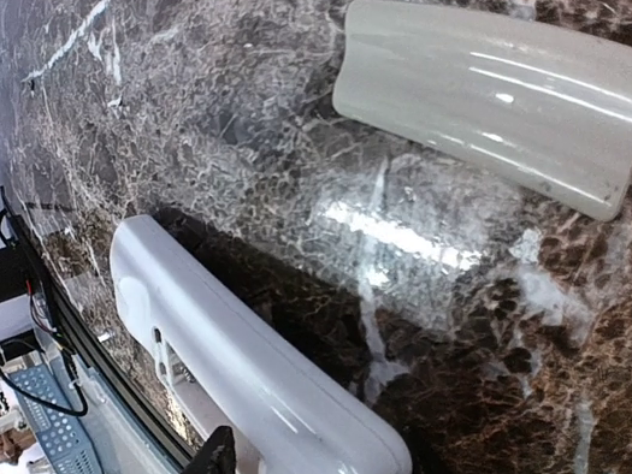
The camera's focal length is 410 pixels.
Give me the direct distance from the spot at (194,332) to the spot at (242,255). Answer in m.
0.028
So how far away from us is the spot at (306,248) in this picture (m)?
0.099
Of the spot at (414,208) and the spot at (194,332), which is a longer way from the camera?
spot at (194,332)
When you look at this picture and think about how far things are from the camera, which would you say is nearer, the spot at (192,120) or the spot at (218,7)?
spot at (218,7)
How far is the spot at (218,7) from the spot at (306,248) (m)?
0.068
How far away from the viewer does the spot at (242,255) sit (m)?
0.117
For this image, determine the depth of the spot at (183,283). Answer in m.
0.107
